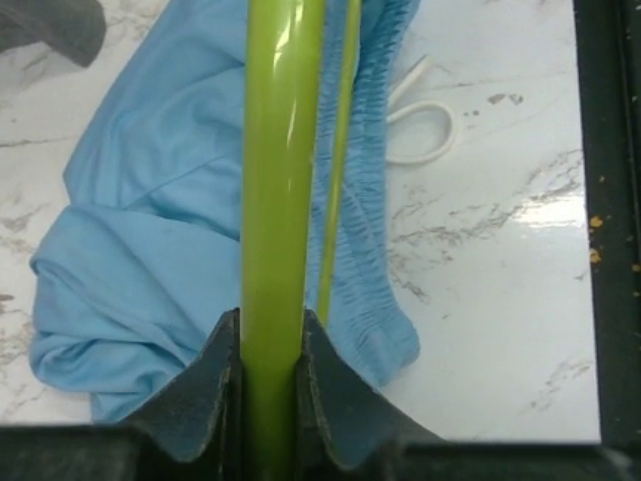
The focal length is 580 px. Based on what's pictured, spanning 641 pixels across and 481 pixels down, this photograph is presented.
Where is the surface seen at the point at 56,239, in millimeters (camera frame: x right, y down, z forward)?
(-188, -1, 400)

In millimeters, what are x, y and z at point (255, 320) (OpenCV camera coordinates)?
(-12, 14, 102)

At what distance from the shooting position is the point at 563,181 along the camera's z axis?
0.35 metres

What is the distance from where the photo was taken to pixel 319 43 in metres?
0.09

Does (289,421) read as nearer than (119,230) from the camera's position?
Yes

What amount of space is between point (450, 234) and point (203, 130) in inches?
6.97

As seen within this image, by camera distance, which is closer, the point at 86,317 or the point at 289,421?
the point at 289,421

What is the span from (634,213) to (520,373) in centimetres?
11.1

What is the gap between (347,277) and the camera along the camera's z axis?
0.34m

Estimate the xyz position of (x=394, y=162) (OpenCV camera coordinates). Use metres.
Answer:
(0.047, -0.051, 0.381)

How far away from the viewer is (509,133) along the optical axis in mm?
367

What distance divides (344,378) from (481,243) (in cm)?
27.8

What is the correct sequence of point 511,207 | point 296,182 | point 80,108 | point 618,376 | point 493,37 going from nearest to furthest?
point 296,182 < point 618,376 < point 511,207 < point 493,37 < point 80,108

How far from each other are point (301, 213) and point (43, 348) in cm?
35.3

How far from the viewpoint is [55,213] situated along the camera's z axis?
0.46 m

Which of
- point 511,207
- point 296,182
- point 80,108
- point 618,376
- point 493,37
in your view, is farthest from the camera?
point 80,108

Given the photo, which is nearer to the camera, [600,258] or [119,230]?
[600,258]

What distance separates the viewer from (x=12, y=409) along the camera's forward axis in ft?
1.43

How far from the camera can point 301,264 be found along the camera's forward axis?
10.1 centimetres

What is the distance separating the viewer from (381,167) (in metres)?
0.36

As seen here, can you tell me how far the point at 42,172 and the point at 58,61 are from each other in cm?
10.1

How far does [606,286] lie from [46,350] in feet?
1.17

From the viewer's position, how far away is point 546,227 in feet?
1.15
